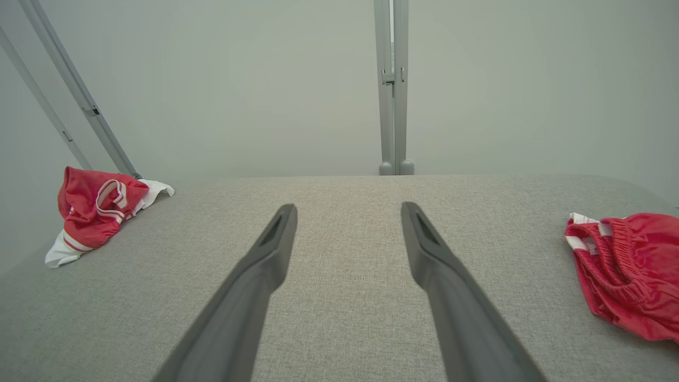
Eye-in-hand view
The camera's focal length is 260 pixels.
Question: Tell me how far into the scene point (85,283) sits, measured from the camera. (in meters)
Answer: 0.331

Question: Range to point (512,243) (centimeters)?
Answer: 29.4

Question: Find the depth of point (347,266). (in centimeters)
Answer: 29.4

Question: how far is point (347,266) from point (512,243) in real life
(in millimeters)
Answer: 189

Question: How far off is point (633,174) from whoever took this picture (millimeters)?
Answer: 640

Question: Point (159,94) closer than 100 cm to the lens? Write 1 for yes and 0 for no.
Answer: 1

